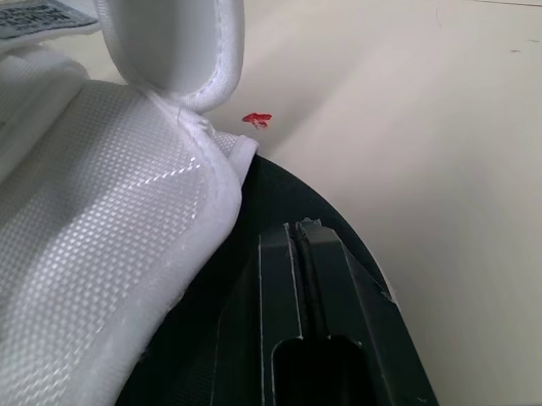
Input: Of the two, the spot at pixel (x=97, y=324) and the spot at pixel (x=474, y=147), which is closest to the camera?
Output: the spot at pixel (x=97, y=324)
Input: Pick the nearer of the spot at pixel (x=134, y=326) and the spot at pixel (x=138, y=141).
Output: the spot at pixel (x=134, y=326)
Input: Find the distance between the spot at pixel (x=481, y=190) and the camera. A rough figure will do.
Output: about 0.15m
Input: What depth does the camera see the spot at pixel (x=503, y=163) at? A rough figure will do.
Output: about 0.16m
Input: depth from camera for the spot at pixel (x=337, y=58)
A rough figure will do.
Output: about 0.22m
